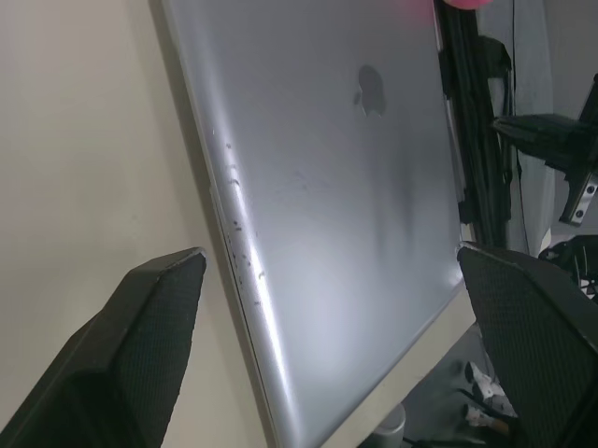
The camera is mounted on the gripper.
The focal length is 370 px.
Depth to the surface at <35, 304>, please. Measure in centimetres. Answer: 9.2 centimetres.
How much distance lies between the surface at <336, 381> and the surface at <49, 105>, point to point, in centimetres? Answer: 15.9 centimetres.
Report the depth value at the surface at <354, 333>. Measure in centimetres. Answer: 19.0 centimetres.
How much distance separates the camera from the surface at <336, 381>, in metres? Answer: 0.178 metres.
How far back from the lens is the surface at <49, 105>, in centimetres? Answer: 9.8 centimetres.
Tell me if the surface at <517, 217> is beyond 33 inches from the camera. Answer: No.
